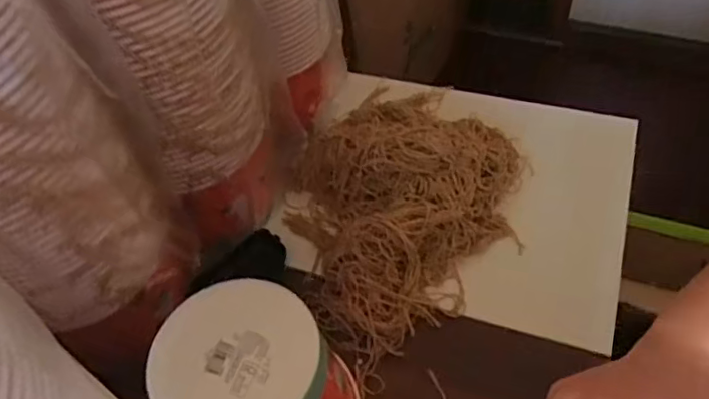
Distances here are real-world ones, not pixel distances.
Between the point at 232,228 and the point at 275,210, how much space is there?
0.073m

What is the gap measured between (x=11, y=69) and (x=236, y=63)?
219 mm

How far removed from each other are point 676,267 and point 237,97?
76.2 centimetres

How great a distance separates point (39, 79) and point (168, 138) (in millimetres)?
166

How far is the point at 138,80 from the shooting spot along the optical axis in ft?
1.503

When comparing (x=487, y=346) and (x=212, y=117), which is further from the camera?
(x=487, y=346)

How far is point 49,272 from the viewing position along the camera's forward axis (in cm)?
42.6

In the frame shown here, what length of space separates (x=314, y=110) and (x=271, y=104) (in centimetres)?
14.3

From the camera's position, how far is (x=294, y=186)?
718 millimetres

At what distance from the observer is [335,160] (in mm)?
692

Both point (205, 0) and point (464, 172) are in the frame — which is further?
point (464, 172)

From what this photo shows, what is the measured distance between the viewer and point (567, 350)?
568mm

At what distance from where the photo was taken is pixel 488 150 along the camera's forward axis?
69.4 cm

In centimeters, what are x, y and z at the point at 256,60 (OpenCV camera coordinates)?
(-9.5, -13.5, 55.9)

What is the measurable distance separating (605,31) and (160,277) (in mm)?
1981

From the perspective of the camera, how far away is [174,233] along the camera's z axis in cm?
51.7

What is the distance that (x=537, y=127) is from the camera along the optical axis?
76.2cm

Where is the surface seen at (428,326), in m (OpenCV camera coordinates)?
(0.077, 0.132, 0.601)

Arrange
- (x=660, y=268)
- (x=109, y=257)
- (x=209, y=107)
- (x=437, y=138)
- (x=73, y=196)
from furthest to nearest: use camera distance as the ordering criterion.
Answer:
(x=660, y=268)
(x=437, y=138)
(x=209, y=107)
(x=109, y=257)
(x=73, y=196)

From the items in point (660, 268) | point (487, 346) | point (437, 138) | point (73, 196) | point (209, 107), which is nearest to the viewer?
point (73, 196)

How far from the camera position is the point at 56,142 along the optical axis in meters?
0.373

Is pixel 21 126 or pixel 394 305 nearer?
pixel 21 126

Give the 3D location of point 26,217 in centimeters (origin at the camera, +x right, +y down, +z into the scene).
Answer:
(-22.0, 1.2, 38.6)
